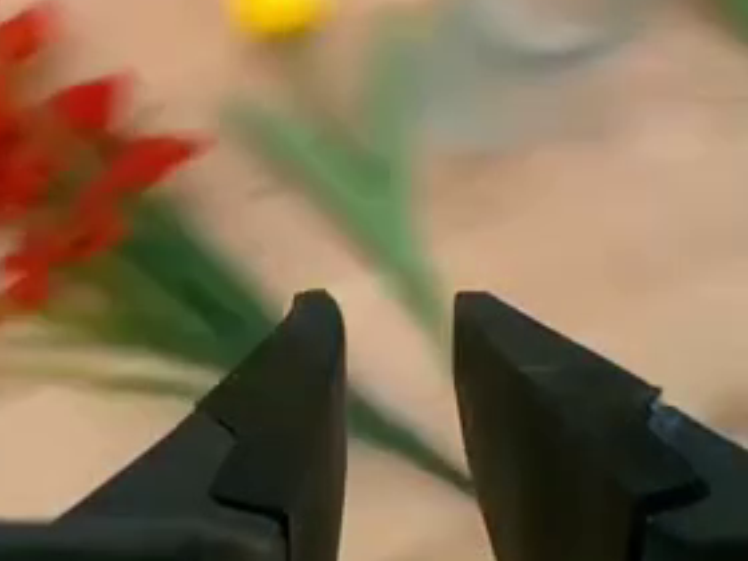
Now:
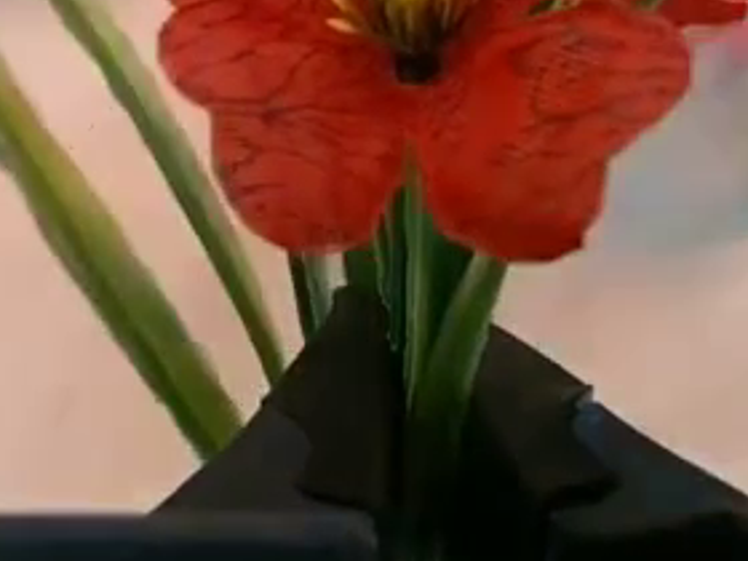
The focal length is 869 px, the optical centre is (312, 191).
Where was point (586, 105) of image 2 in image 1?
moved
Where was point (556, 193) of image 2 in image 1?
moved
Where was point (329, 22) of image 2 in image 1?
moved
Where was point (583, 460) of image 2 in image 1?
on the gripper
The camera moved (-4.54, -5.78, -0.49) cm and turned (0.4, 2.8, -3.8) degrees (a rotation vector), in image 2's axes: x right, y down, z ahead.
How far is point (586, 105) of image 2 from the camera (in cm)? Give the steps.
Same point in image 1: it moved, so can't triangulate
Depth ≈ 7.3 cm
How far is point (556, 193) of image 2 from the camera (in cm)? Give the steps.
Same point in image 1: it moved, so can't triangulate
Depth ≈ 7.3 cm
